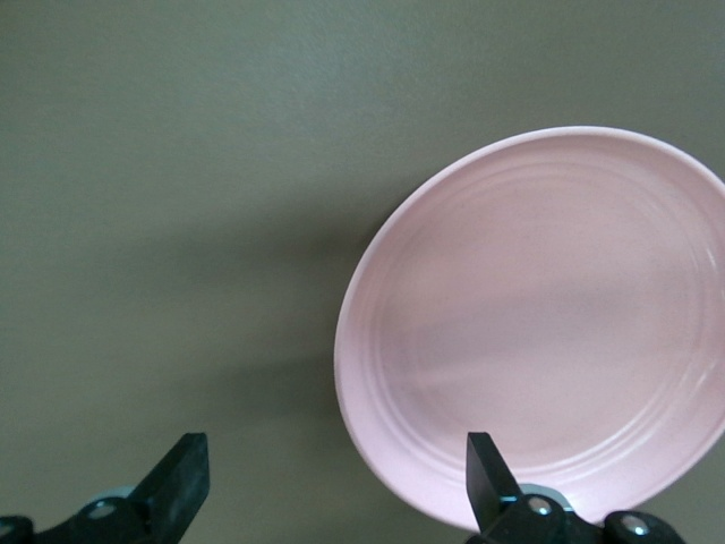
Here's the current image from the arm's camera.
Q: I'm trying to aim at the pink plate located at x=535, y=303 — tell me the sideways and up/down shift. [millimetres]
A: 93 millimeters to the right; 45 millimeters up.
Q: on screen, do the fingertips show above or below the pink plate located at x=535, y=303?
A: Below.
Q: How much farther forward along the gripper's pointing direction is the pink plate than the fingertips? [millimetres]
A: 54 millimeters.
